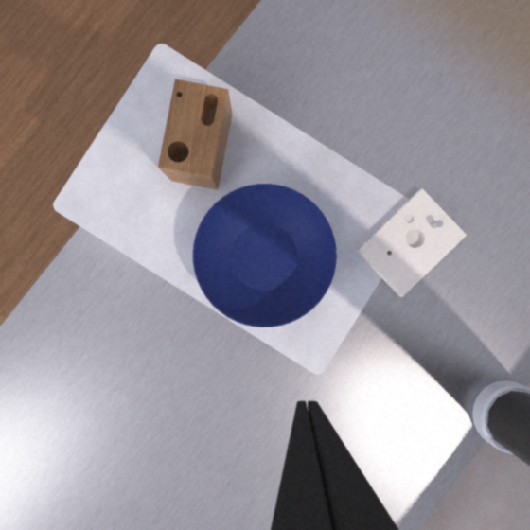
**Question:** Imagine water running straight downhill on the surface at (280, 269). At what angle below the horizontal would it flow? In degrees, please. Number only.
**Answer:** 0

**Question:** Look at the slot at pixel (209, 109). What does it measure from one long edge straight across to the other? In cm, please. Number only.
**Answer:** 1.5

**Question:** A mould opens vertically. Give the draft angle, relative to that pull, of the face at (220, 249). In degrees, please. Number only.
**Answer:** 52

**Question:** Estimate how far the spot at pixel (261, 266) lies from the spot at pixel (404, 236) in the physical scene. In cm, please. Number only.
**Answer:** 19.5

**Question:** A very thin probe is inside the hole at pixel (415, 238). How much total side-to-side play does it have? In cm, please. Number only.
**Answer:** 2.6

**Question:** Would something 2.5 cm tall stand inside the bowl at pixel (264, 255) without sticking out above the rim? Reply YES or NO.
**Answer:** YES.

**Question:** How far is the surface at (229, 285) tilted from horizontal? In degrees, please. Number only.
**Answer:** 38

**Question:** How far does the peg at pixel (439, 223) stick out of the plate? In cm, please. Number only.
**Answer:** 1.4

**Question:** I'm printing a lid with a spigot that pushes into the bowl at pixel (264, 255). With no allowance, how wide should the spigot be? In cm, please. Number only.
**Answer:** 16.8

